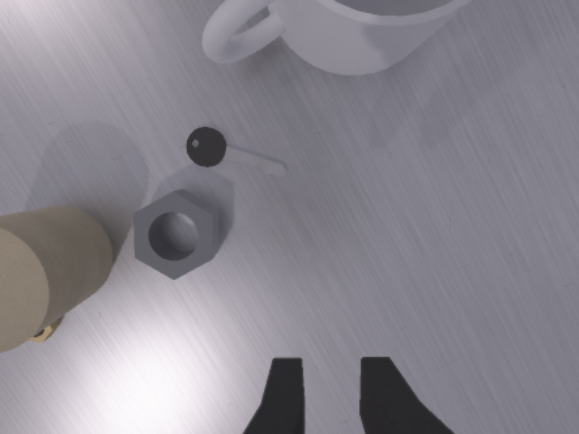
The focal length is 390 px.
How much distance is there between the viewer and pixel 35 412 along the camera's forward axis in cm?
22.7

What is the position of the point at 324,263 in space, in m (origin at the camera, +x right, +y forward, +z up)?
(0.020, 0.218, -0.026)

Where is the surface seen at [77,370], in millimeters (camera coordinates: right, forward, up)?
(-120, 224, -87)

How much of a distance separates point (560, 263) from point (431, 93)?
0.120m

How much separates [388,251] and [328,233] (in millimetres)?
35

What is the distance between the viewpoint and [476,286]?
0.726 ft

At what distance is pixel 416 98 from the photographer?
0.677ft

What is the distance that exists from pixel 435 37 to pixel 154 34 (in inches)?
5.66

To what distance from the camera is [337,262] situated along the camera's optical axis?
0.715 ft

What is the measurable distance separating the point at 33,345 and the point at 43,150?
109 millimetres

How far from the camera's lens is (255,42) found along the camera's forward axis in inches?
7.03

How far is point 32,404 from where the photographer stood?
8.91 inches

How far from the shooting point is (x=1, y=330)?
158 millimetres

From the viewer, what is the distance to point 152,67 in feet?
0.663
